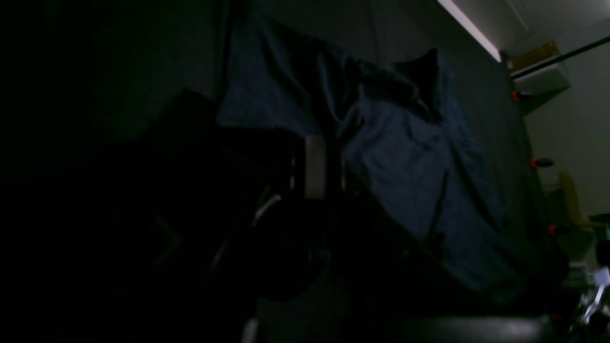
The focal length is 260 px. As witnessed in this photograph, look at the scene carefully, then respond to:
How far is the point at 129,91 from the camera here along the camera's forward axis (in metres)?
0.18

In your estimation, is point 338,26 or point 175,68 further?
point 338,26

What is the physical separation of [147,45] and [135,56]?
0.047 ft

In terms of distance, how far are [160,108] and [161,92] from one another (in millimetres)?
13

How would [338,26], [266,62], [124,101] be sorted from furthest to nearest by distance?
[338,26] → [266,62] → [124,101]

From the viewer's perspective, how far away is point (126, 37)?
0.608 feet

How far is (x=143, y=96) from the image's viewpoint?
0.18 meters

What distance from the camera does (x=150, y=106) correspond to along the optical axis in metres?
0.18

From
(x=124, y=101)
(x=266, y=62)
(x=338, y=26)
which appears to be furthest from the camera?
(x=338, y=26)

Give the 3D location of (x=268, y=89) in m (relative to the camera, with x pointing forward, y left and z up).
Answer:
(0.238, 0.038, 0.078)

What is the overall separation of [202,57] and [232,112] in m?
0.05

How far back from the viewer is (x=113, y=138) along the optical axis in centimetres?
16.8

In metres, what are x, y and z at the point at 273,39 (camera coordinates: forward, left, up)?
(0.252, 0.036, 0.132)

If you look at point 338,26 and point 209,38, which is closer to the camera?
point 209,38

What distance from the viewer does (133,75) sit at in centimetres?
18.3

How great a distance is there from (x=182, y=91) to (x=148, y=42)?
4.3 cm

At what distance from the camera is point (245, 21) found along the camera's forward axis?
0.24m

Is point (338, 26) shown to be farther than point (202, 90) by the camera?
Yes

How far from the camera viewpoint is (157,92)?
0.19 m

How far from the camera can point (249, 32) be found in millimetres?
241

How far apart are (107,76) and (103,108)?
0.02 meters

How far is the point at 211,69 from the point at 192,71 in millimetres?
16

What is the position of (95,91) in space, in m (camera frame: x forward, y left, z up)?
(0.167, 0.140, 0.054)
